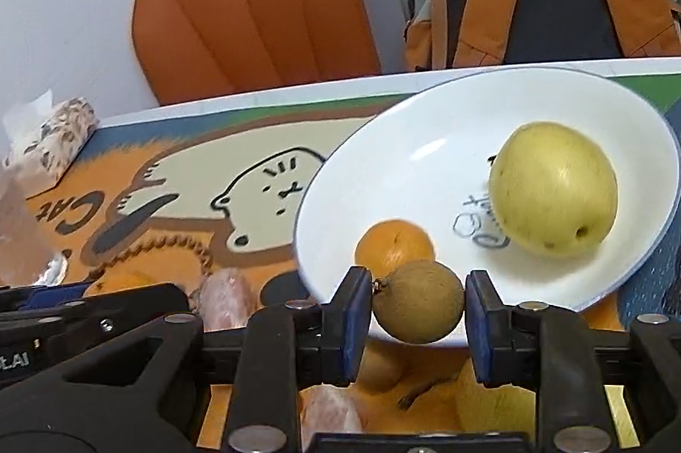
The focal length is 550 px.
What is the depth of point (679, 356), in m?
0.076
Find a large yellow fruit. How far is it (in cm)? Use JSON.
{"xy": [551, 182], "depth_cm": 24.0}
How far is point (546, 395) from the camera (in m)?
0.069
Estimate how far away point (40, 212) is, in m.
0.531
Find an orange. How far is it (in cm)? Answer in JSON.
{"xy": [395, 242], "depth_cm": 26.8}
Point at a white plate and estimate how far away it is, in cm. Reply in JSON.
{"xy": [419, 165], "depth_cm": 35.7}
